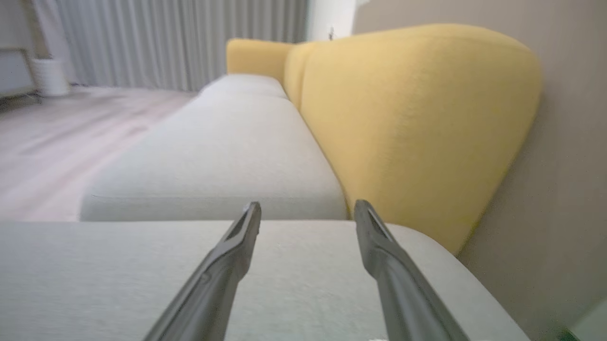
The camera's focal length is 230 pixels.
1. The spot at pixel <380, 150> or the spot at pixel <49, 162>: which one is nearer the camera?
spot at pixel <380, 150>
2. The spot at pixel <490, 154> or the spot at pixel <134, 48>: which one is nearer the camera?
spot at pixel <490, 154>
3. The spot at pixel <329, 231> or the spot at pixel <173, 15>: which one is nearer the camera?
spot at pixel <329, 231>
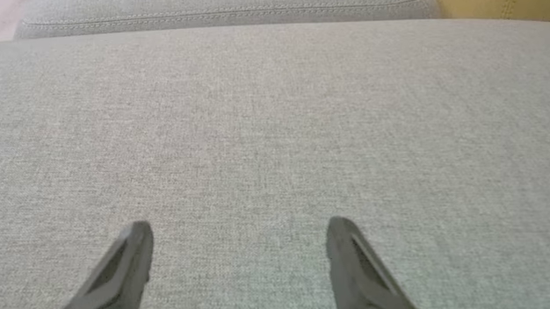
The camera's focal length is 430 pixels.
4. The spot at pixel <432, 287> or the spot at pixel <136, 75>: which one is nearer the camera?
spot at pixel <432, 287>
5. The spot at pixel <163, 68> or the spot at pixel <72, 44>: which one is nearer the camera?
spot at pixel <163, 68>
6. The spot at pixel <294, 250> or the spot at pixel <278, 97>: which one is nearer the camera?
spot at pixel <294, 250>
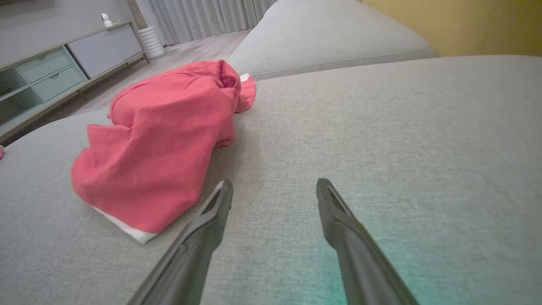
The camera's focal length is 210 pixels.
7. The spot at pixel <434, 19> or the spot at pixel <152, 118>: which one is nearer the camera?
spot at pixel <152, 118>
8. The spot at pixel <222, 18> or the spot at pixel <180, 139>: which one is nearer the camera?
spot at pixel <180, 139>
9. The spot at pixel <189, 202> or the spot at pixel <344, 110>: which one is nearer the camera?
spot at pixel <189, 202>
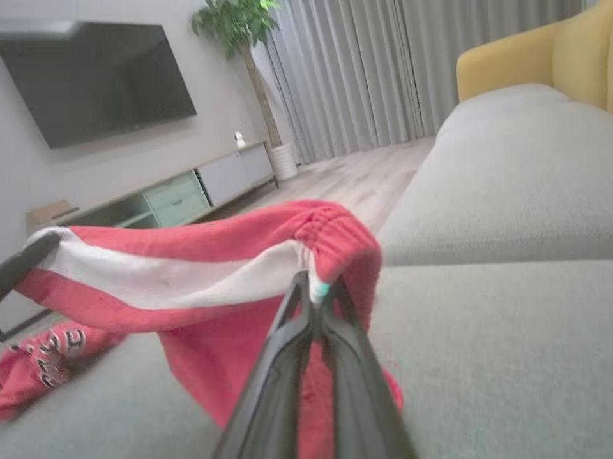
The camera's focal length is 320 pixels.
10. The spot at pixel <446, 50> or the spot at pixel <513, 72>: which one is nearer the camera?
spot at pixel <513, 72>
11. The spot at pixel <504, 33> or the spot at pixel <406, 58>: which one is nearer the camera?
spot at pixel <504, 33>
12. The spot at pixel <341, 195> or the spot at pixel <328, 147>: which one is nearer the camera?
spot at pixel <341, 195>
